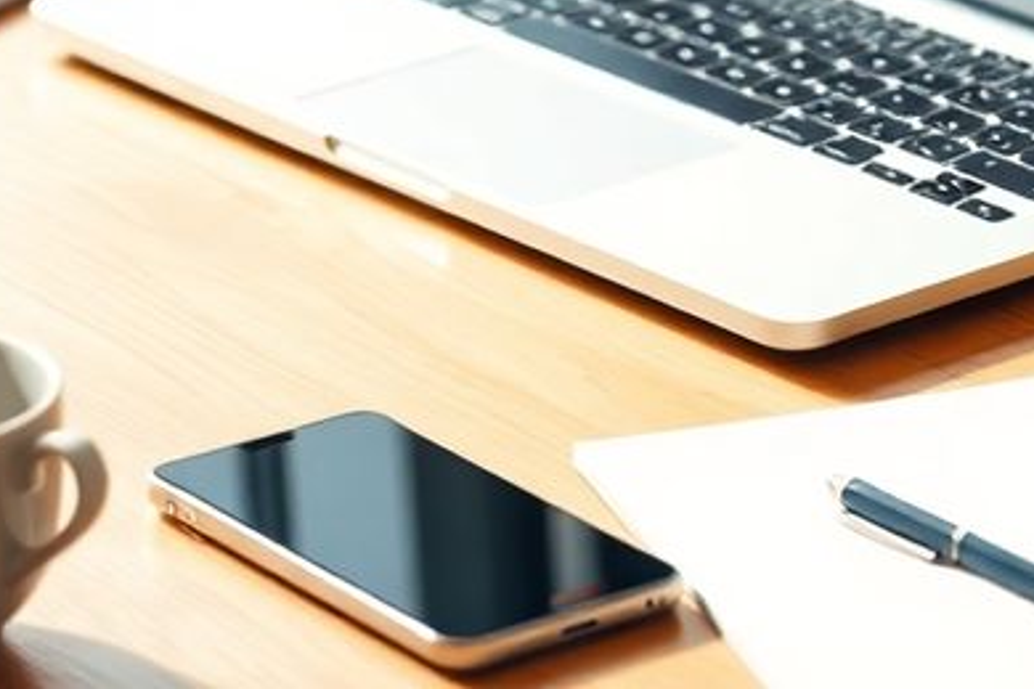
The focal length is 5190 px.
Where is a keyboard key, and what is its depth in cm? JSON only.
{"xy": [637, 70], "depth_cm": 144.8}
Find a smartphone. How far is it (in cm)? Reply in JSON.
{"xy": [414, 539], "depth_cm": 121.0}
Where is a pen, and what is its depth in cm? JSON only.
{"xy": [990, 563], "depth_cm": 120.6}
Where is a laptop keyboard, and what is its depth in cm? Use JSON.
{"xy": [786, 59], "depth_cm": 145.6}
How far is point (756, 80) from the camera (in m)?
1.44
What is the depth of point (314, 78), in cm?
144.2
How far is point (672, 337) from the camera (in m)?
1.33
